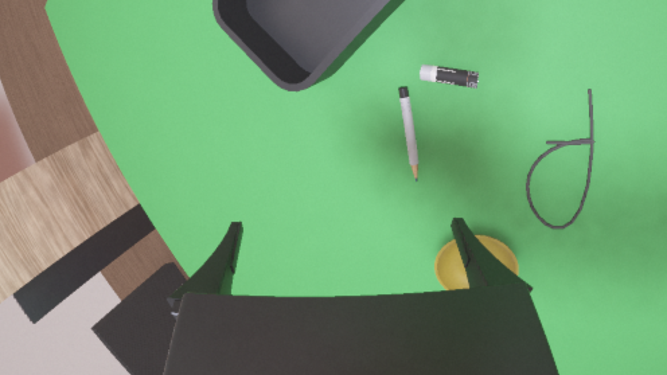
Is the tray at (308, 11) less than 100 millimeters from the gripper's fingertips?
no
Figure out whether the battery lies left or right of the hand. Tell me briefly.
Right, that's it.
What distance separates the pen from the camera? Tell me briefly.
The pen sits about 324 millimeters away.
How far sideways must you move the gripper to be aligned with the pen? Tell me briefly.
My estimate is 70 millimeters to the right.
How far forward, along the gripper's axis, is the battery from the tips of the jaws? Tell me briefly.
Looks like 168 millimeters.
